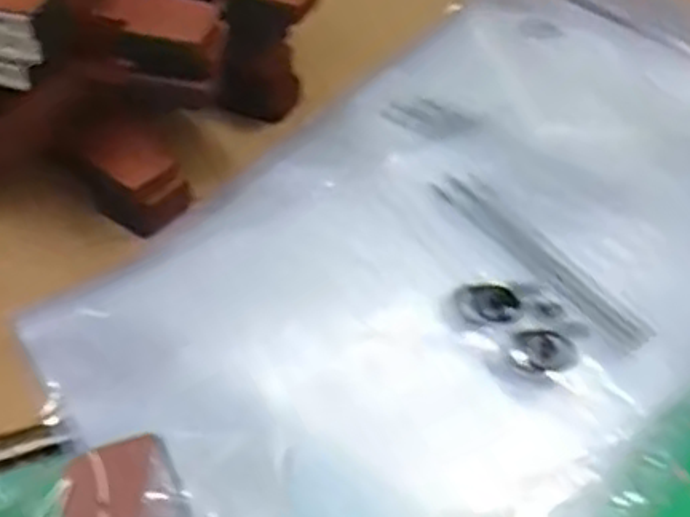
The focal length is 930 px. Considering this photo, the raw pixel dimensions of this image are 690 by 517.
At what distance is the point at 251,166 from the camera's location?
69.8 centimetres

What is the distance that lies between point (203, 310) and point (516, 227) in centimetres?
23.1

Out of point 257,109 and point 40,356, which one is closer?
point 40,356

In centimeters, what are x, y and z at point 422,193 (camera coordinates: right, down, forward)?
(5.4, -4.7, 68.3)

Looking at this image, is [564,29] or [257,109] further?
[564,29]

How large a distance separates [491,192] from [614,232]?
8.7cm

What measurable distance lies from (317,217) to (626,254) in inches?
8.25

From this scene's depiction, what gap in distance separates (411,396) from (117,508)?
19.4 cm

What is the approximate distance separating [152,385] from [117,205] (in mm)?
163

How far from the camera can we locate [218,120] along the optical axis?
2.268ft

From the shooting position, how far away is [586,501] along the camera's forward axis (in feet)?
1.711

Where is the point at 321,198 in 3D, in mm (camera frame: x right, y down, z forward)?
(-17, -43, 665)

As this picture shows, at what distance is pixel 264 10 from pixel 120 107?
0.119 m

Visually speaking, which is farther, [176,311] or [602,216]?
[602,216]

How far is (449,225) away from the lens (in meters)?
0.667

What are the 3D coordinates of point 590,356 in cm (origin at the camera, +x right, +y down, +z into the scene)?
(14.8, 6.0, 59.6)

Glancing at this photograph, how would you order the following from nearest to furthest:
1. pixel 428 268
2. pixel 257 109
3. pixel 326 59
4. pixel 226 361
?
pixel 226 361 → pixel 428 268 → pixel 257 109 → pixel 326 59

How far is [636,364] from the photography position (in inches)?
23.44

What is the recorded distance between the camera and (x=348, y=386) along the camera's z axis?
55.9cm

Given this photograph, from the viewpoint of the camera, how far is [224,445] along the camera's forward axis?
0.509 meters

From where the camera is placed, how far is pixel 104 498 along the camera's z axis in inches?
17.46

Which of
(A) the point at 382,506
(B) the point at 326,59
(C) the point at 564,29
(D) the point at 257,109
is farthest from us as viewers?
(B) the point at 326,59

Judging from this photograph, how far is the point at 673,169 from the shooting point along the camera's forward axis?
70.9 centimetres
